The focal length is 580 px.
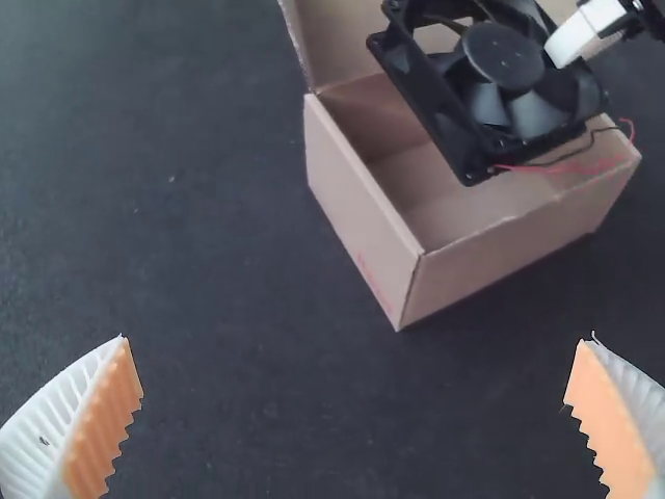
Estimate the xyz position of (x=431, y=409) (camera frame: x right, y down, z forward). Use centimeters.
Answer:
(4.3, 8.8, 32.8)

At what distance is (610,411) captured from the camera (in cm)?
10.3

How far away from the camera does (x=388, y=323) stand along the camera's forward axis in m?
0.35

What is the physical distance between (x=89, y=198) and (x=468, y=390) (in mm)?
300

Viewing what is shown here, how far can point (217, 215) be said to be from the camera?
15.12 inches

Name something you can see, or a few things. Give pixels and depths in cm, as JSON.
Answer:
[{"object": "box", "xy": [457, 218], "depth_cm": 39.3}, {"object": "fan", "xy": [499, 89], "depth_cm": 24.0}]

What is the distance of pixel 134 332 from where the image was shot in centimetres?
33.8

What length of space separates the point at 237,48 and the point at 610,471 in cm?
47.0

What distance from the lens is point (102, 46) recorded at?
476mm

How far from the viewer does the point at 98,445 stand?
9.6 centimetres

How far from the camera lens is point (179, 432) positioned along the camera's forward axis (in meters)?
0.31

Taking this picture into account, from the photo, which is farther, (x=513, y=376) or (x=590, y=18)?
(x=513, y=376)

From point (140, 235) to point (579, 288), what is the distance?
0.31m

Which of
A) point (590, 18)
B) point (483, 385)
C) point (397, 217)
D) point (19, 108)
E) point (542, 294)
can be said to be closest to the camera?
point (590, 18)

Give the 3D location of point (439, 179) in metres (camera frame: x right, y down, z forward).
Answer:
(0.058, -0.058, 0.408)

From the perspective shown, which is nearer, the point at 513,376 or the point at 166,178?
the point at 513,376

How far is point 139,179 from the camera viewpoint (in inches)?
15.62

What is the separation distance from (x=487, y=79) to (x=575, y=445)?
22.5 centimetres
